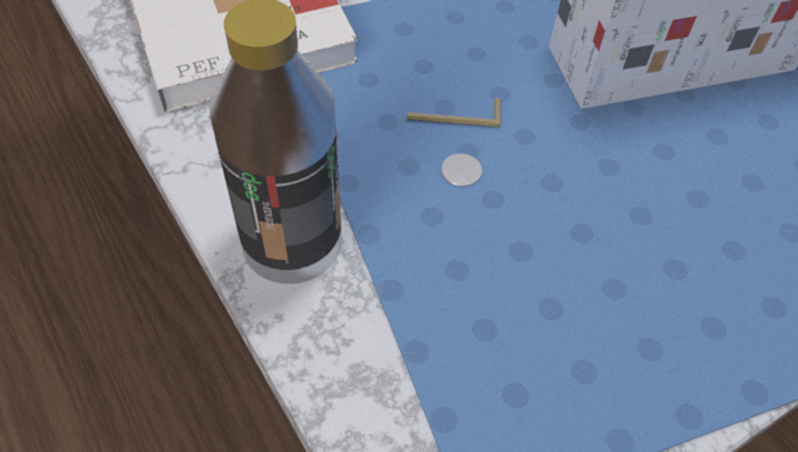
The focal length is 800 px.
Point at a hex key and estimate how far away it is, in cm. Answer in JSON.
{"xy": [462, 120], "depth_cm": 51.5}
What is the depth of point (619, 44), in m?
0.486
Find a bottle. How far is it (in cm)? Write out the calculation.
Pixel: (277, 146)
Edge pixels: (218, 154), (335, 127)
Size in pixels = √((335 − 218)² + (154 − 127)²) = 120 px
True size ≈ 5.6 cm
Depth = focal length × true size / size in pixels = 800 × 5.6 / 120 = 37.3 cm
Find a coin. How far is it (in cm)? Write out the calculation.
Pixel: (461, 170)
Edge pixels: (441, 170), (481, 170)
Size in pixels = 481 − 441 = 40 px
True size ≈ 2.5 cm
Depth = focal length × true size / size in pixels = 800 × 2.5 / 40 = 50.0 cm
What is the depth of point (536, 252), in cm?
46.3
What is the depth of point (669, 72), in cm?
52.1
